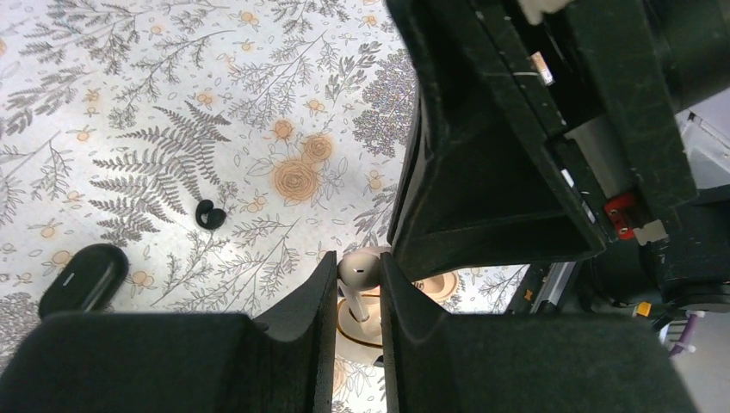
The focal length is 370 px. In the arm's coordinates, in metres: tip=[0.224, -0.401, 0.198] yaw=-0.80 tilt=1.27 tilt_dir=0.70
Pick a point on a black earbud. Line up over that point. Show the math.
Black earbud: at (216, 214)
Going straight down, the gripper lands at: (361, 256)
Error right in the image ≈ -0.090 m
Error up in the image ≈ 0.077 m
Image right, in the arm's axes = (cos(yaw), sin(yaw)) = (cos(-0.80), sin(-0.80)) = (0.697, -0.717)
Image up, in the arm's axes = (-sin(yaw), cos(yaw)) = (0.717, 0.697)
Move = error right × image right + error up × image up = -0.090 × (0.697, -0.717) + 0.077 × (0.717, 0.697) = (-0.008, 0.118) m
Goal = tip + move = (0.224, -0.401) + (-0.008, 0.118) = (0.216, -0.283) m
Length of the move = √((-0.008)² + 0.118²) = 0.118 m
Lined up before moving (within 0.02 m)? 0.118 ≥ 0.02, so no
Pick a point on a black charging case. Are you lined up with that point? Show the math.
Black charging case: at (87, 283)
Going straight down, the gripper lands at: (361, 256)
Error right in the image ≈ -0.167 m
Error up in the image ≈ 0.012 m (measured in the arm's xy plane; from this camera angle, the point appears below the landing spot)
Image right, in the arm's axes = (cos(yaw), sin(yaw)) = (cos(-0.80), sin(-0.80)) = (0.697, -0.717)
Image up, in the arm's axes = (-sin(yaw), cos(yaw)) = (0.717, 0.697)
Move = error right × image right + error up × image up = -0.167 × (0.697, -0.717) + 0.012 × (0.717, 0.697) = (-0.108, 0.128) m
Goal = tip + move = (0.224, -0.401) + (-0.108, 0.128) = (0.116, -0.273) m
Length of the move = √((-0.108)² + 0.128²) = 0.167 m
Lined up (within 0.02 m)? 0.167 ≥ 0.02, so no
